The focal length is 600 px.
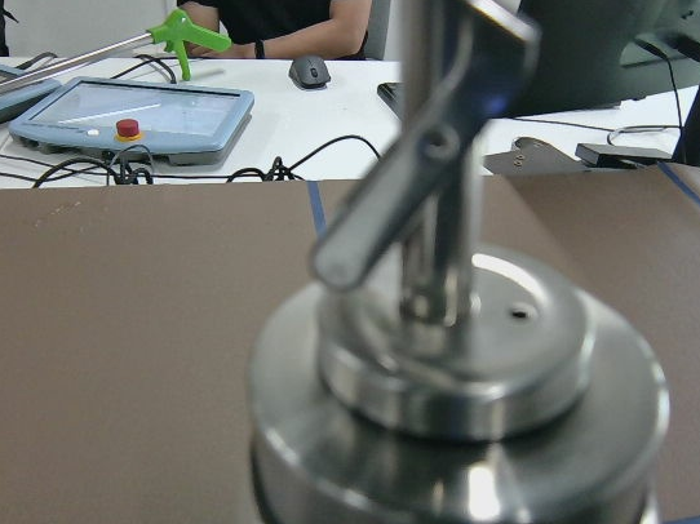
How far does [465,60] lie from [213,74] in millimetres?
1087

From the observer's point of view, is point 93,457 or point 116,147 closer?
point 93,457

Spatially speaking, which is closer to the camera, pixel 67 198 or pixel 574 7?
pixel 67 198

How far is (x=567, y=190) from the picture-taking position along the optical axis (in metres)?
0.62

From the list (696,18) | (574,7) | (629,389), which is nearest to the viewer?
(629,389)

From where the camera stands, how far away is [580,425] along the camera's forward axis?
0.13 m

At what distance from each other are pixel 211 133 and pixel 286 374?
75.8cm

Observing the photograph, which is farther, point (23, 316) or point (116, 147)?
point (116, 147)

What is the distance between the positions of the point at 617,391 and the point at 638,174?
0.61m

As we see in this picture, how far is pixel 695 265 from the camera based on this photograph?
522mm

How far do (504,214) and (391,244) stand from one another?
474 mm

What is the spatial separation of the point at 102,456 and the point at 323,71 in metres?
0.91

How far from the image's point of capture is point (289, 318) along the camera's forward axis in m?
0.15

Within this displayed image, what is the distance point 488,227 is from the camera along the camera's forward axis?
55.1 centimetres

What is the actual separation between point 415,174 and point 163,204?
471 mm

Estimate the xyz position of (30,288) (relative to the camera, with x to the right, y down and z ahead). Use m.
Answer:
(-0.234, 0.019, 0.445)

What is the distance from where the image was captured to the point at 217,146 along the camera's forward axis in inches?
32.03

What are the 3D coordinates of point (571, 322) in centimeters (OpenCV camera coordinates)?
(4.9, 1.3, 13.2)

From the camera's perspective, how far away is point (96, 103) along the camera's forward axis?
90.8cm

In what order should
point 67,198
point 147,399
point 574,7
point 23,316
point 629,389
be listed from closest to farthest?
point 629,389 < point 147,399 < point 23,316 < point 67,198 < point 574,7

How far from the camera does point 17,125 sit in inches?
32.65

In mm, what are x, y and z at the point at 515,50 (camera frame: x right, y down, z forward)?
(30, -38, 108)

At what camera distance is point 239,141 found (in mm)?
897
